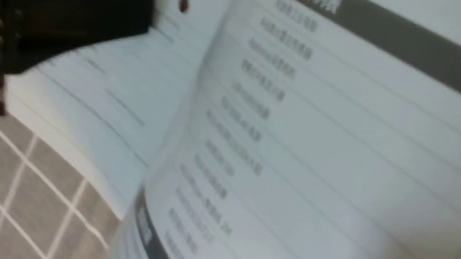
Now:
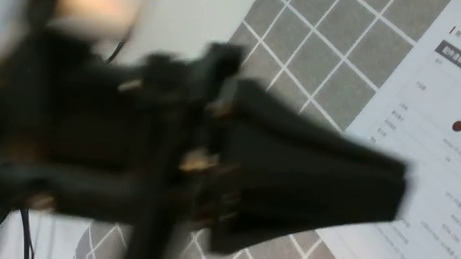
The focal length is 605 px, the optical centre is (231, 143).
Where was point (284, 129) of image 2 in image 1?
moved
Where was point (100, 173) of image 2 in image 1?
moved
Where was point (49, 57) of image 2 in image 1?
moved
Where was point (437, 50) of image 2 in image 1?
out of view
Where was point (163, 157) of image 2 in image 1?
moved
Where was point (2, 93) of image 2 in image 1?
moved
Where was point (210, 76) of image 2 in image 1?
moved
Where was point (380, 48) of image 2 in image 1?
out of view
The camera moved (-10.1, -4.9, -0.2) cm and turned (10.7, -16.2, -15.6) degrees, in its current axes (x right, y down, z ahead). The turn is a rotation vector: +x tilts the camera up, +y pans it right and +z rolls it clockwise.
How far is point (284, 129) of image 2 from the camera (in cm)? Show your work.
Match in image 1: it moved, so can't triangulate
Estimated depth ≈ 20.0 cm
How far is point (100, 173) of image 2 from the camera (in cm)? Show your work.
Match in image 1: it moved, so can't triangulate
Estimated depth ≈ 19.4 cm
